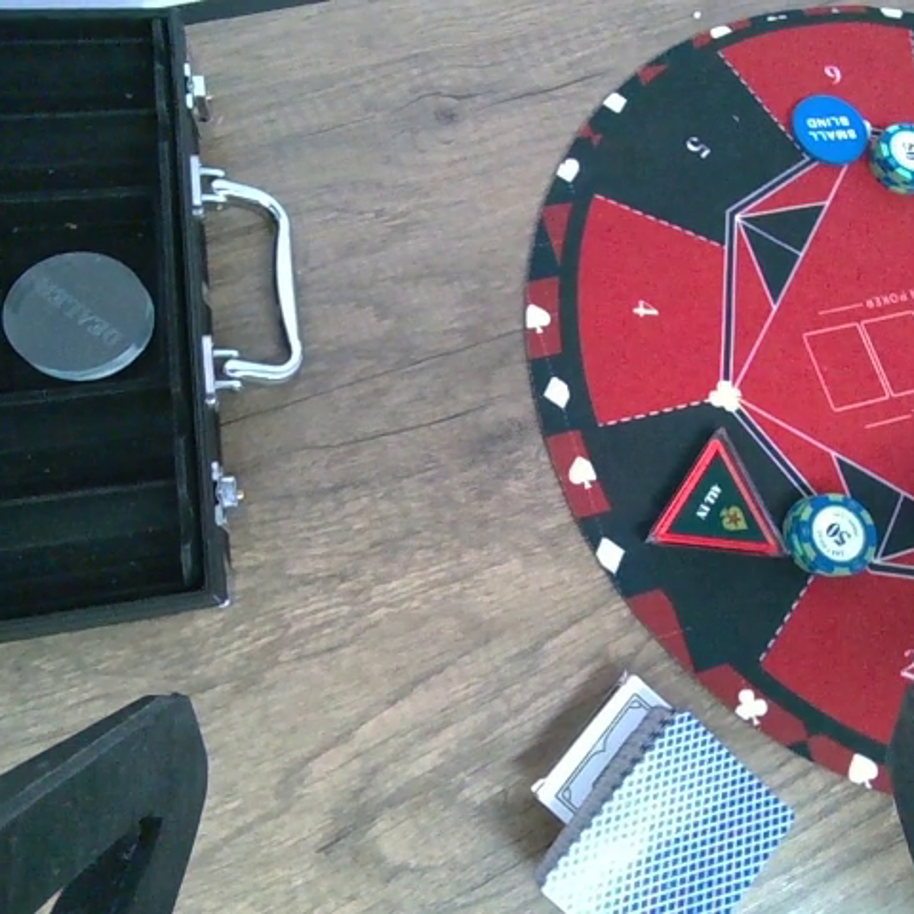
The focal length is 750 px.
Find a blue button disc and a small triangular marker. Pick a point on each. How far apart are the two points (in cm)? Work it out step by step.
Blue button disc: pixel (829, 128), depth ~ 44.7 cm
Small triangular marker: pixel (715, 513), depth ~ 36.3 cm
Difference across the image ~ 24.3 cm
Depth difference = 44.7 - 36.3 = 8.4 cm
Straight-line distance = sqrt(difference across the image**2 + depth difference**2) = sqrt(24.3**2 + 8.4**2) = 25.7 cm
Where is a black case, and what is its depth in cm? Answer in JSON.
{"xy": [80, 499], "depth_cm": 30.9}
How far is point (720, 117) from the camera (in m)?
0.44
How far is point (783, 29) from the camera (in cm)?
46.8
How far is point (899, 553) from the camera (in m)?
0.38
